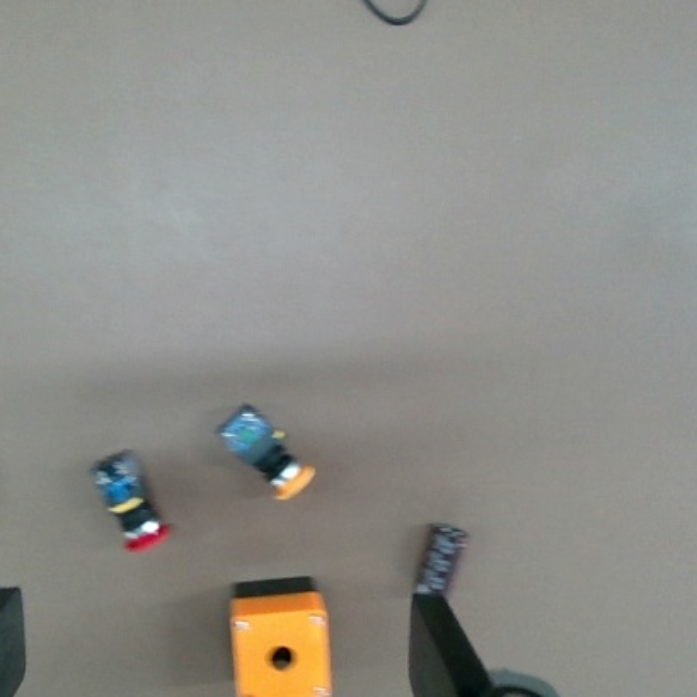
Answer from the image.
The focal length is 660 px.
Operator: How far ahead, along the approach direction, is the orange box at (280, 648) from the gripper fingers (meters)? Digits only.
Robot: 0.355
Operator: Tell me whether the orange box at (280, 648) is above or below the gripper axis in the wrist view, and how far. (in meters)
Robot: 0.213 down
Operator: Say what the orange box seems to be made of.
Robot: It seems to be made of plastic.
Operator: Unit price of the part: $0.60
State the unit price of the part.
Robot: $0.60
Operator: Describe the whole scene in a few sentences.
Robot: A plain greyish surface fills most of the view, with a few small items near the bottom. Two push-button-like parts, one with a red end and one with an orange-yellow end, lie above an orange and black box with a round hole. A small dark cylindrical part with pale markings sits to the right, and dark gripper fingers show at the lower edges.
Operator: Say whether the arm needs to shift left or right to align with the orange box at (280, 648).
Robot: right
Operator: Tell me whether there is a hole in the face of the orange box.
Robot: Yes, there is.
